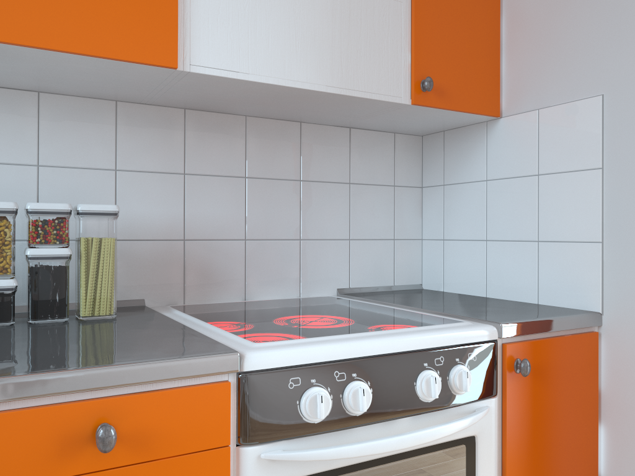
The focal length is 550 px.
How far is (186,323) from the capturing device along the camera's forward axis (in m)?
1.22

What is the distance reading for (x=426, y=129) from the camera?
1.85 metres

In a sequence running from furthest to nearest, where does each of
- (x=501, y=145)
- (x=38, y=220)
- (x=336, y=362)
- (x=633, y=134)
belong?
(x=501, y=145), (x=633, y=134), (x=38, y=220), (x=336, y=362)

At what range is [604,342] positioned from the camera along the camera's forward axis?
1381 mm

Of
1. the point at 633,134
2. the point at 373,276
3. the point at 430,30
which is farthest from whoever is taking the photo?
the point at 373,276

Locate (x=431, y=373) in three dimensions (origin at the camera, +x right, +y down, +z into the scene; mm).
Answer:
(257, 279, 1084)

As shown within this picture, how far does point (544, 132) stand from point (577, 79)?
0.52ft

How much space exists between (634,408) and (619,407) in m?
0.04

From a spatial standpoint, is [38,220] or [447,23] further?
[447,23]

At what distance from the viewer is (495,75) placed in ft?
5.40

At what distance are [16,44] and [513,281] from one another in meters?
1.39

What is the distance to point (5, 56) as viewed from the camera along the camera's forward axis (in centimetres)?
110

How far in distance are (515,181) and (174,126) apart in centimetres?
100

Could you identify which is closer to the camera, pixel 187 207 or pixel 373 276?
pixel 187 207

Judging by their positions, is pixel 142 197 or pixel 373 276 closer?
pixel 142 197

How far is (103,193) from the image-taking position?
1.44 meters

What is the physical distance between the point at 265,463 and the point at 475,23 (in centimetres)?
133

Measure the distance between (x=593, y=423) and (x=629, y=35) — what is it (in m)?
0.95

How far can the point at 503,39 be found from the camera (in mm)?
1660

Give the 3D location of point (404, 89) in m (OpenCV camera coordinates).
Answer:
(0.28, -0.39, 1.49)

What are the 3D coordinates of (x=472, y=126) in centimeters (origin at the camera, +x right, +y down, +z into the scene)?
(55, -34, 176)

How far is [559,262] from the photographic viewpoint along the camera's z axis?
149 cm

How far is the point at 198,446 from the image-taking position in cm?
88
